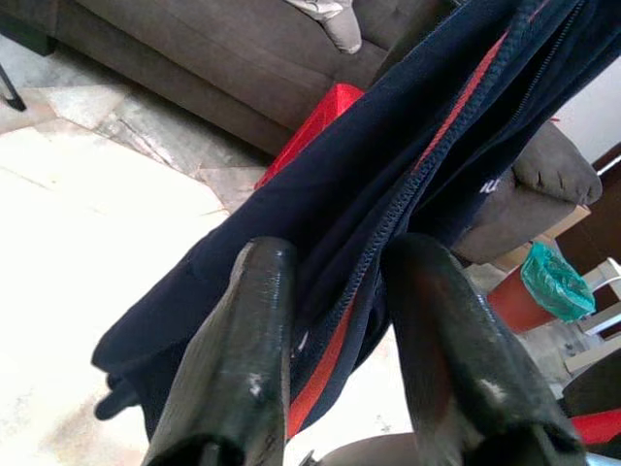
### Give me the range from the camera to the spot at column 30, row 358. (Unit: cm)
64.6 cm

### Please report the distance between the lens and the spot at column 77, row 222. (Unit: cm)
84.0 cm

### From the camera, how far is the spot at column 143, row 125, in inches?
44.6 in

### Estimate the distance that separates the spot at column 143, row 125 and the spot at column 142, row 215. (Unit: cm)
34.2 cm

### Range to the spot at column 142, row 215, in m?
0.937 m

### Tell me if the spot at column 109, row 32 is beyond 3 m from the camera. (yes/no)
no

